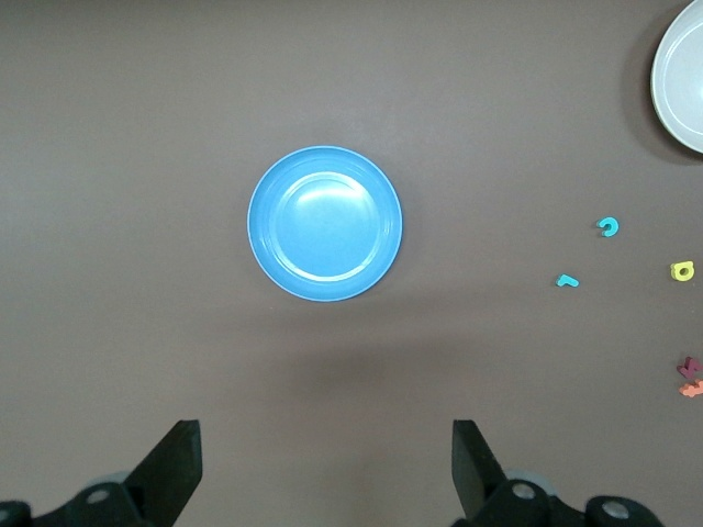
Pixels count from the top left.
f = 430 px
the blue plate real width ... 0.200 m
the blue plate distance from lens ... 0.560 m
